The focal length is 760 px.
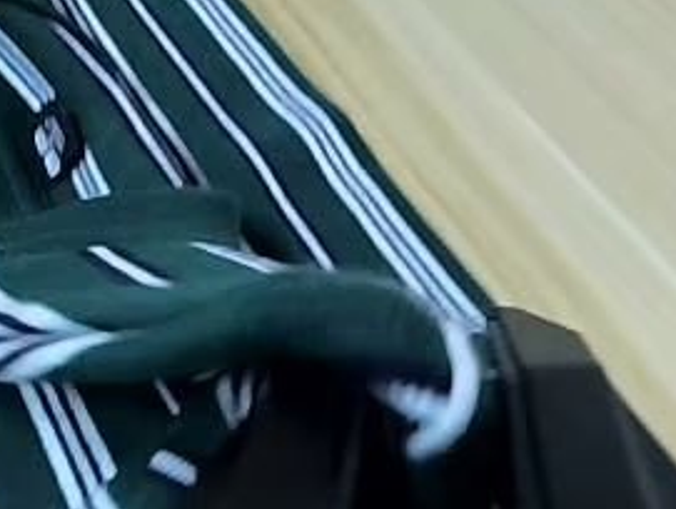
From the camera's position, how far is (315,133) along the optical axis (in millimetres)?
220

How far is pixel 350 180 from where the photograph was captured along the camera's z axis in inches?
8.26

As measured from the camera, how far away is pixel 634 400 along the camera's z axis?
0.551 ft

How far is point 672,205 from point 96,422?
158mm

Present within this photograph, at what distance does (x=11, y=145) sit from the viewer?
0.607 feet

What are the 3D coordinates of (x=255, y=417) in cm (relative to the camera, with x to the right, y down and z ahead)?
(-0.7, 1.5, 7.1)

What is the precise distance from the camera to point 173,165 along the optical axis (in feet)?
0.63

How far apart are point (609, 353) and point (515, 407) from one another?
0.12 meters

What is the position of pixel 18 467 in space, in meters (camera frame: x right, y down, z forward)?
(-0.057, 0.038, 0.147)

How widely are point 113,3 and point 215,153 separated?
7.4 centimetres

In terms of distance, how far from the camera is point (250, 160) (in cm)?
21.3

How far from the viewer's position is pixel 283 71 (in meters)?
0.24

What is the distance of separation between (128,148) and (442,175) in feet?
0.27

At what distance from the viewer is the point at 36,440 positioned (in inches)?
5.93

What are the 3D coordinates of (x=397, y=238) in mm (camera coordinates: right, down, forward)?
(16, -4, 198)

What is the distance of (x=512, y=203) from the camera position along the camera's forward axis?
206 millimetres

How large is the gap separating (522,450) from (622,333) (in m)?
0.13
